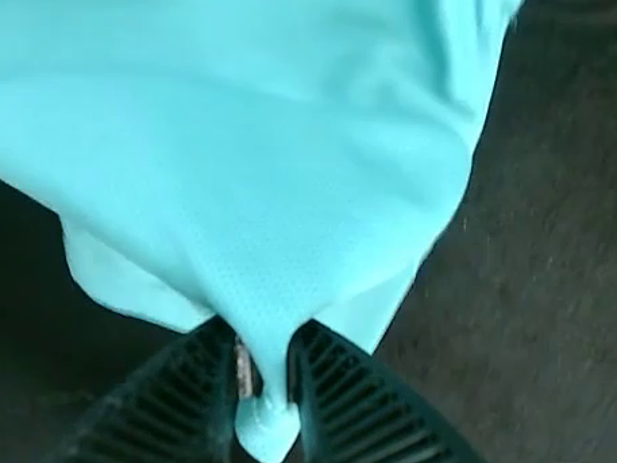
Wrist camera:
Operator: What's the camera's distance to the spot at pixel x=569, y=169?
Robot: Looks like 206 millimeters.
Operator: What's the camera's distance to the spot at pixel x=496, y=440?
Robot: Looks like 249 millimeters.
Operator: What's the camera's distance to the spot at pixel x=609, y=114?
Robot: Looks like 199 millimeters.
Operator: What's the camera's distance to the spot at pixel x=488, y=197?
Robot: Looks like 210 millimeters.
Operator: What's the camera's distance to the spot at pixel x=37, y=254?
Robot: Looks like 221 millimeters.
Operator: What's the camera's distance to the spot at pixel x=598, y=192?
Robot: Looks like 209 millimeters.
